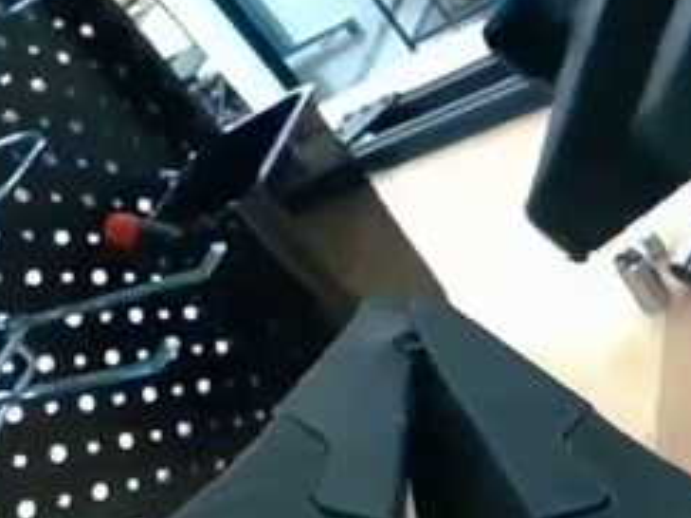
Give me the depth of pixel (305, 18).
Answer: 148.6 inches.
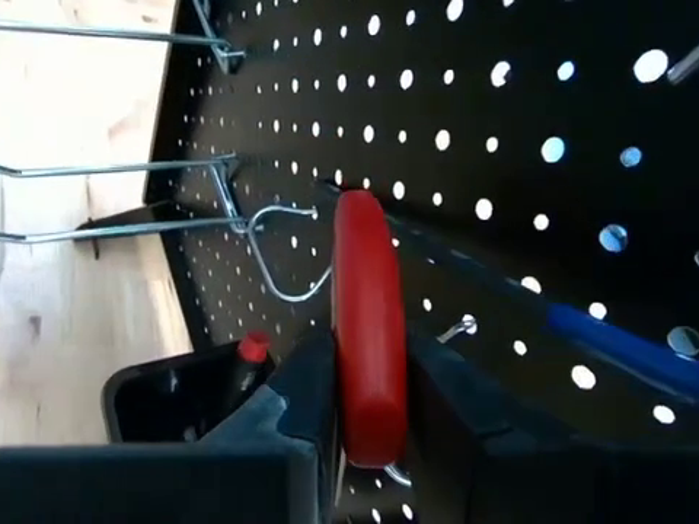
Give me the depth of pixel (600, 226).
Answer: 4.0 inches.
